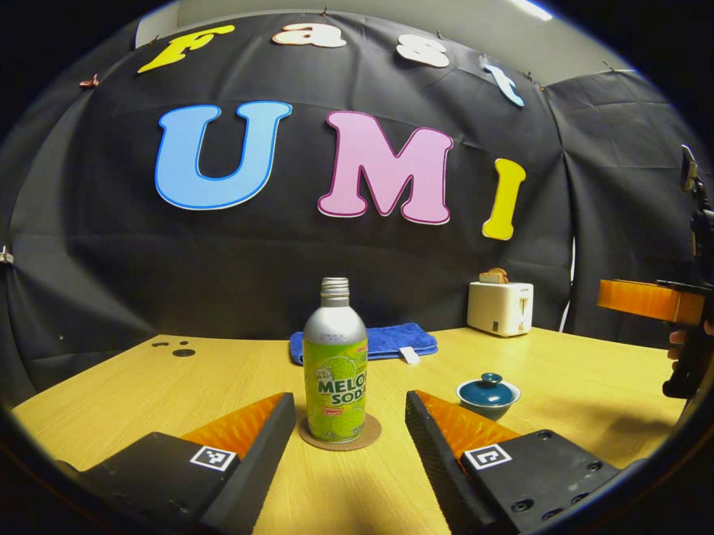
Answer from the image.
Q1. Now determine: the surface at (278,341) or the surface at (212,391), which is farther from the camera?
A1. surface at (278,341)

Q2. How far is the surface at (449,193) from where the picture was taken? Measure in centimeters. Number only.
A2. 65.9

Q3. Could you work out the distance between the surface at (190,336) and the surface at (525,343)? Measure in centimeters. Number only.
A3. 86.5

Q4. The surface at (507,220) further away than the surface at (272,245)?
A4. yes

